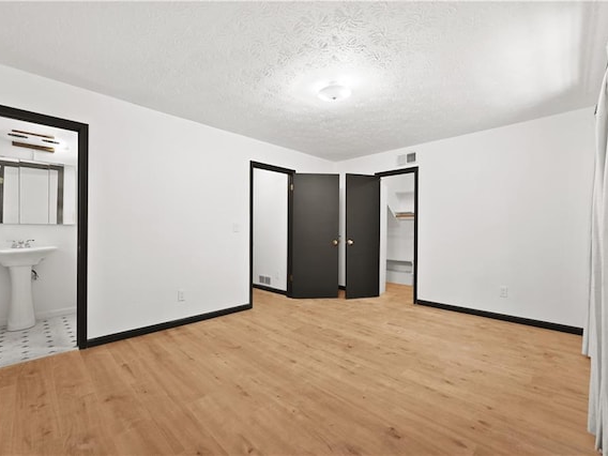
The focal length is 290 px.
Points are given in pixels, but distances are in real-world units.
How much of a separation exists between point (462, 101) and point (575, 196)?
1695mm

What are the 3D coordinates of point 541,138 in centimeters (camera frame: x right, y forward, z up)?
(281, 343, 106)

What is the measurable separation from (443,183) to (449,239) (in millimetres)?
820

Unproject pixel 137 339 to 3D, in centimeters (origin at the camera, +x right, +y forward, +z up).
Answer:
(-172, 297, -116)

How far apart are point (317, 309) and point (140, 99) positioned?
335 centimetres

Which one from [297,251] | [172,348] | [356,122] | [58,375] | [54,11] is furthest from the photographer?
[297,251]

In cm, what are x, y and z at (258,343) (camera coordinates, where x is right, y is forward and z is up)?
(-46, 292, -117)

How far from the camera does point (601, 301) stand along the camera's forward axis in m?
1.56

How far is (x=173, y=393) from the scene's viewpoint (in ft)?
6.57

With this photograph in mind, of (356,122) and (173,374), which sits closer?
(173,374)

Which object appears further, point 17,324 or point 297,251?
point 297,251

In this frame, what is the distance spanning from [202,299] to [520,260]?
13.1 ft

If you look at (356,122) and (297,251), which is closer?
(356,122)

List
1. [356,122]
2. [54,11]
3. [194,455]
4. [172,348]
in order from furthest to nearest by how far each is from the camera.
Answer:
[356,122], [172,348], [54,11], [194,455]

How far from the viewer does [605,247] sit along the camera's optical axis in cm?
142

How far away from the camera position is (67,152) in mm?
3874

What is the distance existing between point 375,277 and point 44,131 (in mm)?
5194

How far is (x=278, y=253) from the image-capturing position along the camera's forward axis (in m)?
5.23

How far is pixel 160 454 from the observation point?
57.5 inches

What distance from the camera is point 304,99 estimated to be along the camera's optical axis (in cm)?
294

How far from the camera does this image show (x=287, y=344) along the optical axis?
2895 mm

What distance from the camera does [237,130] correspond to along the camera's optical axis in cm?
389

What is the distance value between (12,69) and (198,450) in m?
3.24
